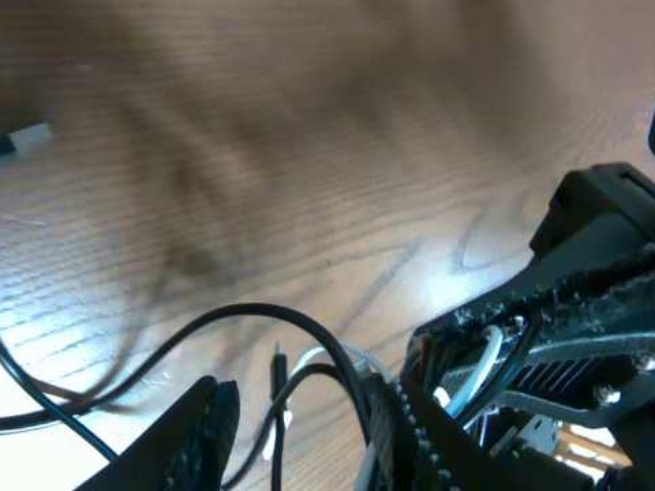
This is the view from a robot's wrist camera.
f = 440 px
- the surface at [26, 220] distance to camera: 15.5 cm
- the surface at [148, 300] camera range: 18.9 cm
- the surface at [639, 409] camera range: 14.9 cm
